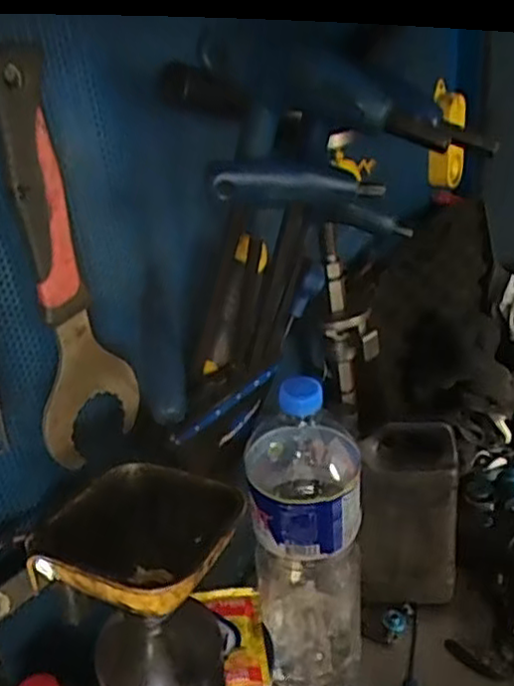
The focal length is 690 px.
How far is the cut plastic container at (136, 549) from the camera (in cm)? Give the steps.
Edges: (39, 525), (212, 567)
True span ~ 9.8 cm
Apparent span = sqrt((212 - 39)**2 + (567 - 525)**2) = 178 px
Depth = focal length * true span / apparent span = 690 * 9.8 / 178 = 38.0 cm
